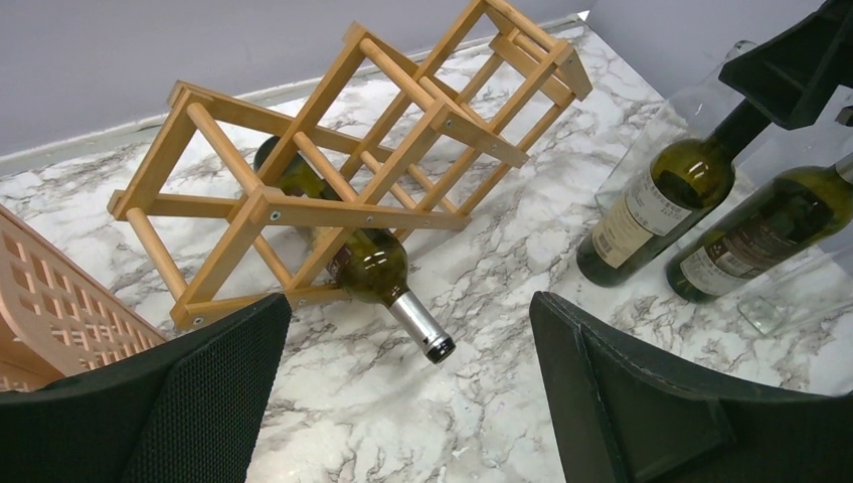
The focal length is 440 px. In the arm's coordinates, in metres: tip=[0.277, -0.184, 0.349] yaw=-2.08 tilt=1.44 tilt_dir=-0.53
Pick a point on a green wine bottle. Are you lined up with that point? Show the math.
Green wine bottle: pixel (798, 210)
Where the gripper would land if it went straight down: (375, 446)
Error right in the image ≈ 0.382 m
Error up in the image ≈ 0.180 m
Image right, in the arm's axes = (cos(yaw), sin(yaw)) = (cos(-2.08), sin(-2.08)) = (-0.487, -0.873)
Image up, in the arm's axes = (-sin(yaw), cos(yaw)) = (0.873, -0.487)
Move = error right × image right + error up × image up = 0.382 × (-0.487, -0.873) + 0.180 × (0.873, -0.487) = (-0.029, -0.421) m
New position = tip + move = (0.277, -0.184) + (-0.029, -0.421) = (0.248, -0.605) m
Distance to move = √((-0.029)² + (-0.421)²) = 0.422 m
Lined up (within 0.02 m)? 0.422 ≥ 0.02, so no
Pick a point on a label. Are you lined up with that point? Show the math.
Label: pixel (644, 215)
Where the gripper would land if it went straight down: (375, 446)
Error right in the image ≈ 0.251 m
Error up in the image ≈ 0.193 m
Image right, in the arm's axes = (cos(yaw), sin(yaw)) = (cos(-2.08), sin(-2.08)) = (-0.487, -0.873)
Image up, in the arm's axes = (-sin(yaw), cos(yaw)) = (0.873, -0.487)
Move = error right × image right + error up × image up = 0.251 × (-0.487, -0.873) + 0.193 × (0.873, -0.487) = (0.046, -0.313) m
New position = tip + move = (0.277, -0.184) + (0.046, -0.313) = (0.323, -0.497) m
Distance to move = √(0.046² + (-0.313)²) = 0.316 m
Lined up (within 0.02 m)? 0.316 ≥ 0.02, so no
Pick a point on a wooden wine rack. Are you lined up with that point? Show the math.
Wooden wine rack: pixel (286, 211)
Where the gripper would land if it went straight down: (375, 446)
Error right in the image ≈ -0.074 m
Error up in the image ≈ 0.111 m
Image right, in the arm's axes = (cos(yaw), sin(yaw)) = (cos(-2.08), sin(-2.08)) = (-0.487, -0.873)
Image up, in the arm's axes = (-sin(yaw), cos(yaw)) = (0.873, -0.487)
Move = error right × image right + error up × image up = -0.074 × (-0.487, -0.873) + 0.111 × (0.873, -0.487) = (0.133, 0.011) m
New position = tip + move = (0.277, -0.184) + (0.133, 0.011) = (0.410, -0.173) m
Distance to move = √(0.133² + 0.011²) = 0.133 m
Lined up (within 0.02 m)? 0.133 ≥ 0.02, so no
